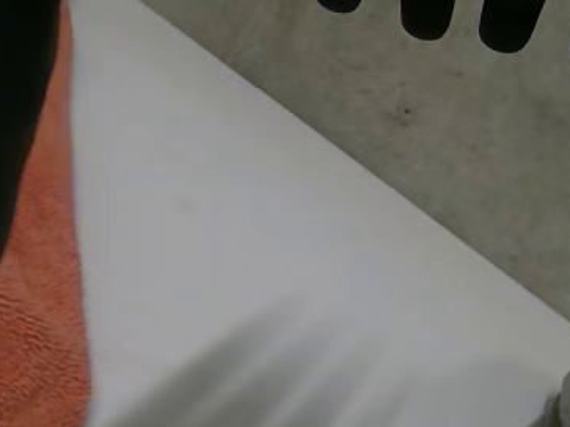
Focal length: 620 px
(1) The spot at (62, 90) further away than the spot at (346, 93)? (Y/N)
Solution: N
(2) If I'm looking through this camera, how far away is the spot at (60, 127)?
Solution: 15.3 in
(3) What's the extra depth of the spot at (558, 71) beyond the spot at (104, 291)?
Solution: 12.5 in
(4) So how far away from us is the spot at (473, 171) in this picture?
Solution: 25.8 in
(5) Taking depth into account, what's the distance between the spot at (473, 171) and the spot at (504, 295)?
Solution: 5.5 in
